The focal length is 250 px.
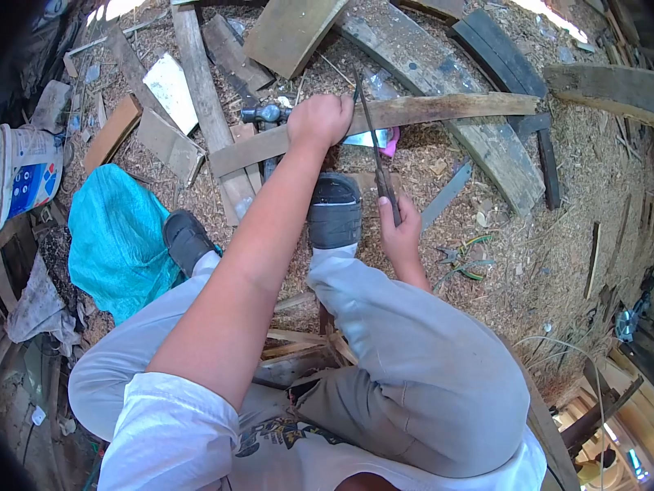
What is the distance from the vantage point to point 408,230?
1.312 ft

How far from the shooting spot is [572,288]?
0.593 metres

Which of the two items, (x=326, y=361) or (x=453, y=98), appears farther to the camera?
(x=326, y=361)

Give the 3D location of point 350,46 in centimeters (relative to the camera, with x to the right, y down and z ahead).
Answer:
(3.8, -38.9, 37.7)

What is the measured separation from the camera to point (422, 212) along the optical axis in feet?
1.813

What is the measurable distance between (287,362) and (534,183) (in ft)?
2.317

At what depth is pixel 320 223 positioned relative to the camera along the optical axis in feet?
1.557

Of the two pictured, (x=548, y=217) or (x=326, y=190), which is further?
(x=548, y=217)

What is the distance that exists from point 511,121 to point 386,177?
37.7 centimetres

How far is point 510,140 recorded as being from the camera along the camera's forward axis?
1.319ft

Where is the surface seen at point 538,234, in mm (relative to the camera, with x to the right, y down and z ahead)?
(623, -38, 546)

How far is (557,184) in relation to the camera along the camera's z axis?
17.31 inches

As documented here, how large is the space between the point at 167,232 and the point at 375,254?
51.7 cm

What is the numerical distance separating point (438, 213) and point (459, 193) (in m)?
0.072

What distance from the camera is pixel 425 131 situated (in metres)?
0.462

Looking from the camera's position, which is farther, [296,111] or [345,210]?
[345,210]

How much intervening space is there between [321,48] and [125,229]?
1.848 ft

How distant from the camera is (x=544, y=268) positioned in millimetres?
576

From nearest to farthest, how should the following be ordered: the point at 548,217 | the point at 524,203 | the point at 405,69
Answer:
the point at 405,69
the point at 524,203
the point at 548,217

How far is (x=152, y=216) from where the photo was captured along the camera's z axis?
0.506m

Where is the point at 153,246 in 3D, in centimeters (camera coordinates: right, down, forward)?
(-41.9, 0.0, 49.9)

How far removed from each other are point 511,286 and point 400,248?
48.6cm

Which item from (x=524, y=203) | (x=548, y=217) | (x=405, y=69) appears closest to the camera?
(x=405, y=69)
